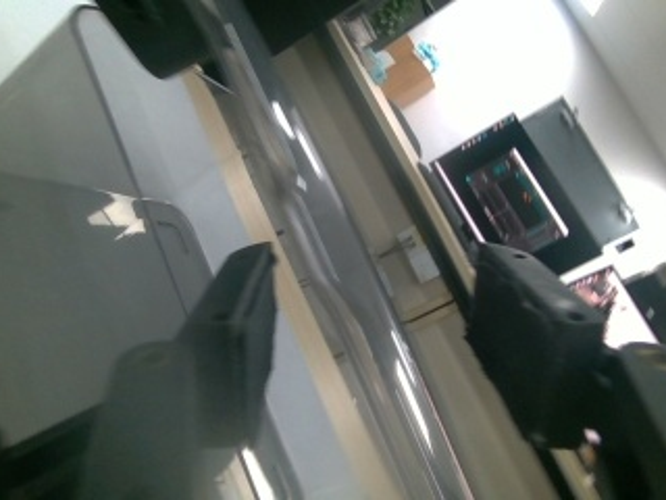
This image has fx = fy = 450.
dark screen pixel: (508, 192)
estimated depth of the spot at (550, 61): 3.63 m
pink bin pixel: pink bin not found
